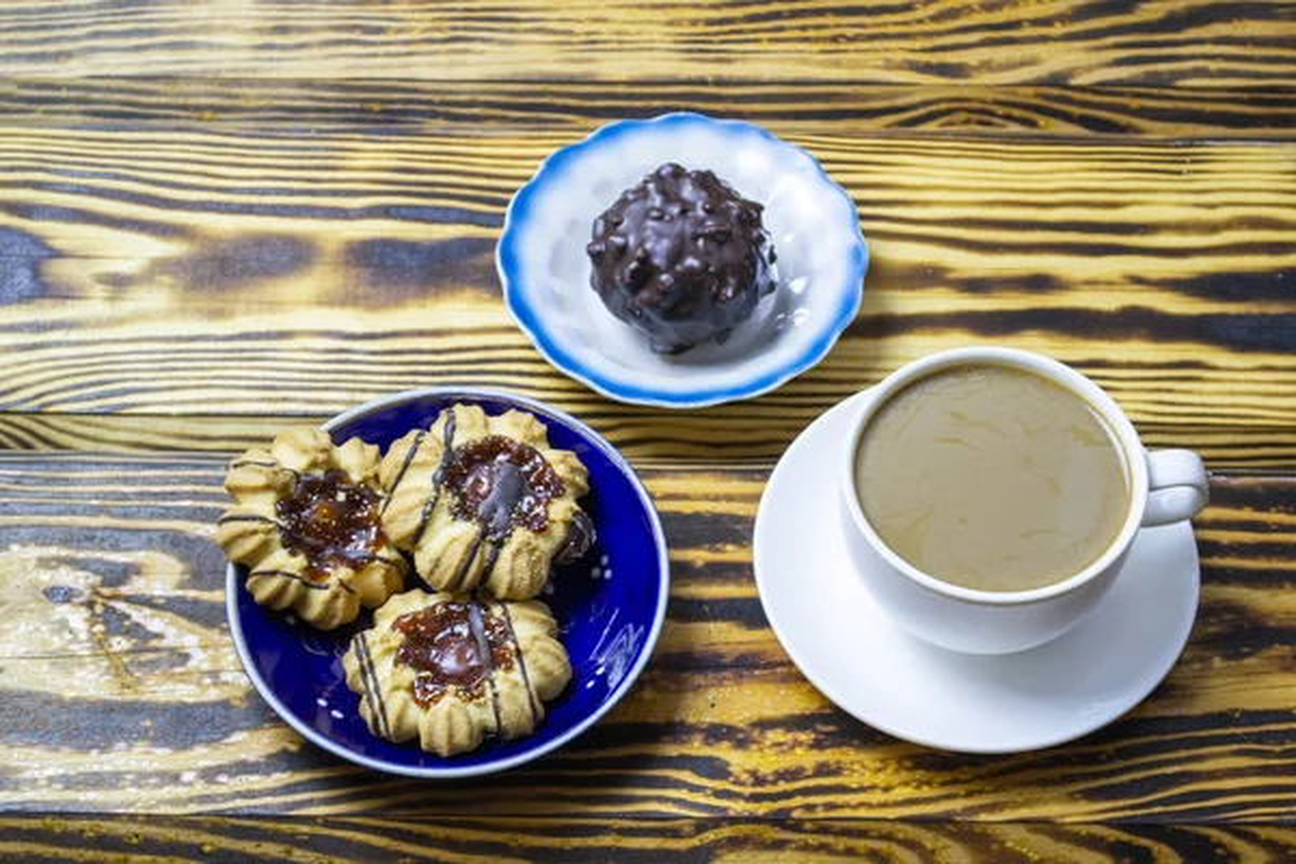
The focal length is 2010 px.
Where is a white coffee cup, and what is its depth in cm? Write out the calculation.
Position in the image: (1031, 608)
Opposite edges: (867, 586), (1195, 456)
Span in pixels = √((1195 − 867)² + (586 − 456)²) = 353 px
Real span ≈ 10.8 cm
Distance from the camera = focal length × real span / span in pixels = 2010 × 10.8 / 353 = 61.5 cm
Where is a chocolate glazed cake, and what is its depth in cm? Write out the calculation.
Position in the image: (681, 258)
Opposite edges: (595, 230), (774, 288)
Span in pixels = √((774 − 595)² + (288 − 230)²) = 188 px
Real span ≈ 6.7 cm
Distance from the camera = focal length × real span / span in pixels = 2010 × 6.7 / 188 = 71.6 cm
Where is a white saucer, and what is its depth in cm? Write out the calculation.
Position in the image: (945, 677)
Opposite edges: (759, 573), (1156, 681)
Span in pixels = √((1156 − 759)² + (681 − 573)²) = 411 px
Real span ≈ 13.5 cm
Distance from the camera = focal length × real span / span in pixels = 2010 × 13.5 / 411 = 66.0 cm
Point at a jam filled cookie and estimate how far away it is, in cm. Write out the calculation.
Position in the image: (456, 670)
Opposite edges: (346, 677), (569, 664)
Span in pixels = √((569 − 346)² + (677 − 664)²) = 223 px
Real span ≈ 7.3 cm
Distance from the camera = focal length × real span / span in pixels = 2010 × 7.3 / 223 = 65.8 cm
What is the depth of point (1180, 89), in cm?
81.7
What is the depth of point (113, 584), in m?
0.709
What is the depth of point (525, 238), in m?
0.751
